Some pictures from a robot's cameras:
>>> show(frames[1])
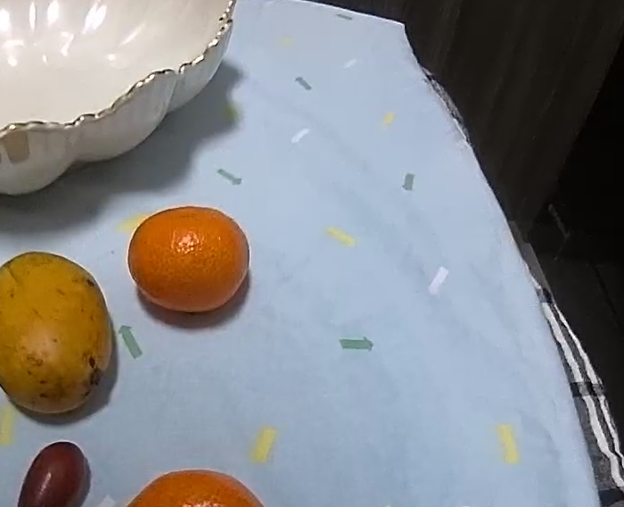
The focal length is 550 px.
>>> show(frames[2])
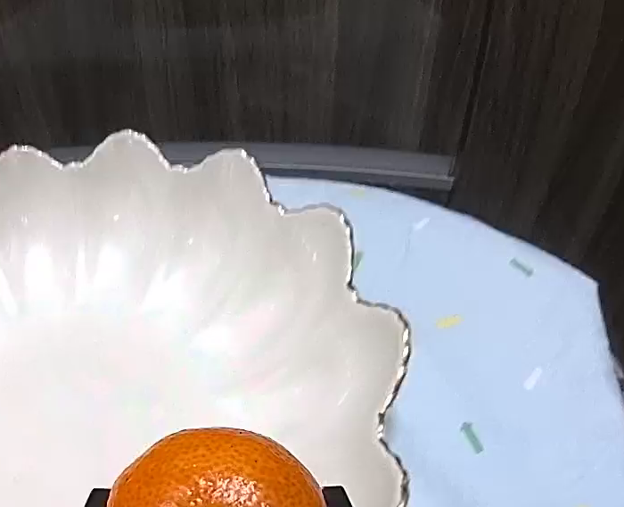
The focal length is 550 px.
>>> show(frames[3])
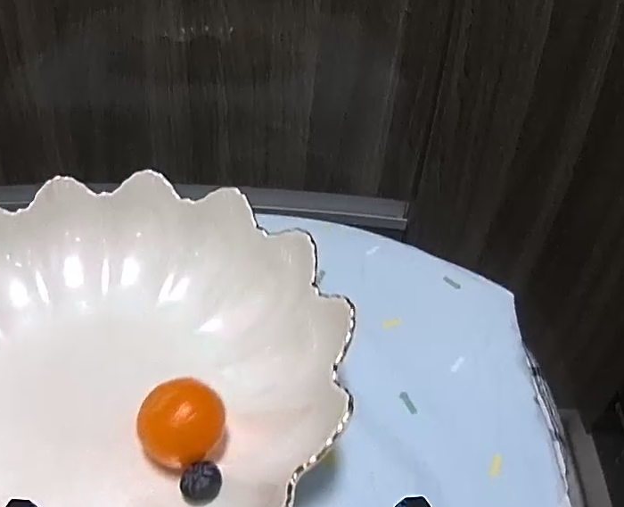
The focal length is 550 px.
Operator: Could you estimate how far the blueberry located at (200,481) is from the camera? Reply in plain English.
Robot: The z-distance from the camera to the blueberry located at (200,481) is 241mm.
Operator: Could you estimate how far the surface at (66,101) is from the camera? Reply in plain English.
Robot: Relative to the camera, the surface at (66,101) sits at a depth of 503mm.
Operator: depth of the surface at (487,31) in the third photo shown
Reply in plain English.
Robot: Looking through the camera, the surface at (487,31) in the third photo shown is about 478mm away.
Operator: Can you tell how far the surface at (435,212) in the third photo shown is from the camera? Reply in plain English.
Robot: Along the camera's viewing axis, the surface at (435,212) in the third photo shown is 604mm out.
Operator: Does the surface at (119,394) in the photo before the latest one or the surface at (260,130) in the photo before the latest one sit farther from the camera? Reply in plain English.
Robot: Depth comparison of the surface at (119,394) in the photo before the latest one and the surface at (260,130) in the photo before the latest one: the farther is the surface at (260,130) in the photo before the latest one.
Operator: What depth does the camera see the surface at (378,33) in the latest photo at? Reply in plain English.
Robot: The surface at (378,33) in the latest photo appears at a camera distance of 484mm.
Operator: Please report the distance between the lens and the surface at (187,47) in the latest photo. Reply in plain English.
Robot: The distance between the camera and the surface at (187,47) in the latest photo comes out to 482mm.
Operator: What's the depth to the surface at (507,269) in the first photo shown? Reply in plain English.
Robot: The estimated depth of the surface at (507,269) in the first photo shown from the camera is 252mm.
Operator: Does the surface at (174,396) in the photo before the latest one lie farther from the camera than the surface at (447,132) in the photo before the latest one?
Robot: Nope
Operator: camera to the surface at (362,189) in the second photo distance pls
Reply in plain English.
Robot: The surface at (362,189) in the second photo is at a depth of 364mm.
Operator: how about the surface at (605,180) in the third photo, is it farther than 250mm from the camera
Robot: Yep
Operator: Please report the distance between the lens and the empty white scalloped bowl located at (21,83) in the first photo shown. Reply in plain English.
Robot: The empty white scalloped bowl located at (21,83) in the first photo shown has a depth from the camera of 325mm.
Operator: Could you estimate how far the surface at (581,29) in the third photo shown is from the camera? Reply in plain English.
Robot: The camera depth at the surface at (581,29) in the third photo shown is 469mm.
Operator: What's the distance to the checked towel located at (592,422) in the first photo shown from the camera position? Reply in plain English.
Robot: As far as I can tell, the checked towel located at (592,422) in the first photo shown is 218mm from the camera.
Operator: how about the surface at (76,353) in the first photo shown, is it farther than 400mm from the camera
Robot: Nope
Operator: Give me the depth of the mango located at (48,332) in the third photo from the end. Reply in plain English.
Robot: The depth of the mango located at (48,332) in the third photo from the end is 168mm.
